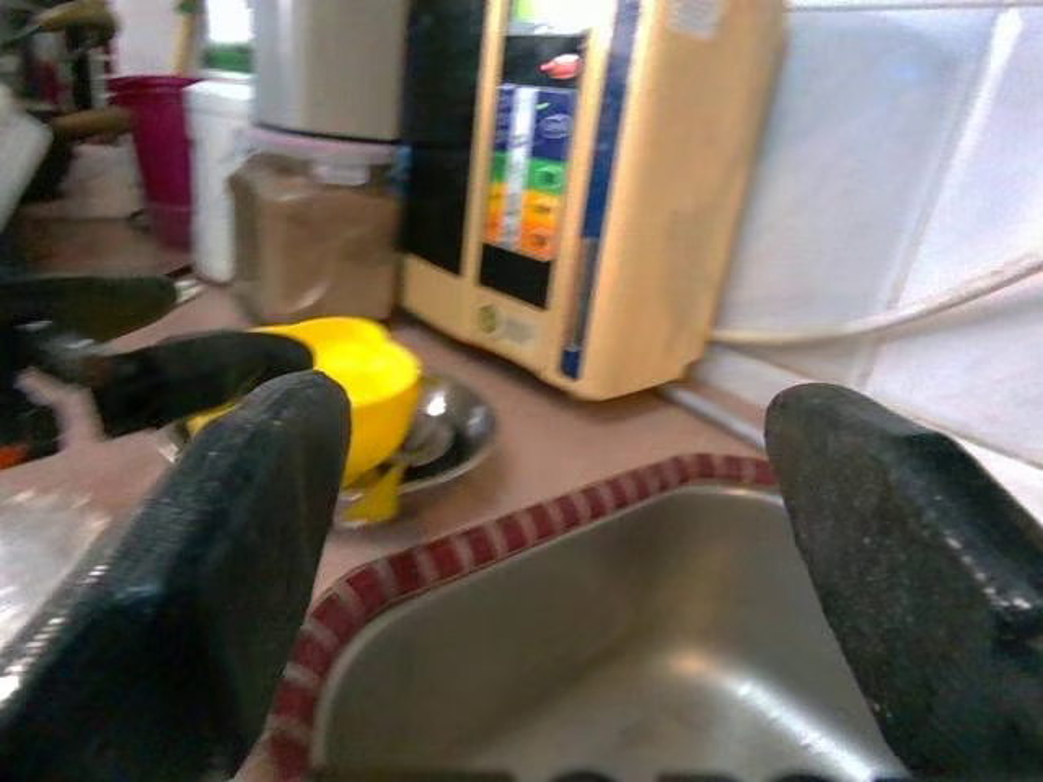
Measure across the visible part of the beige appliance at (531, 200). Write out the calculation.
Actual span ≈ 25.9 cm
Edge pixels: (400, 200), (745, 200)
Span in pixels = 745 - 400 = 345 px
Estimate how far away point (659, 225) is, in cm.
38.2
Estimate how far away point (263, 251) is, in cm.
46.9
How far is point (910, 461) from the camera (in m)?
0.069
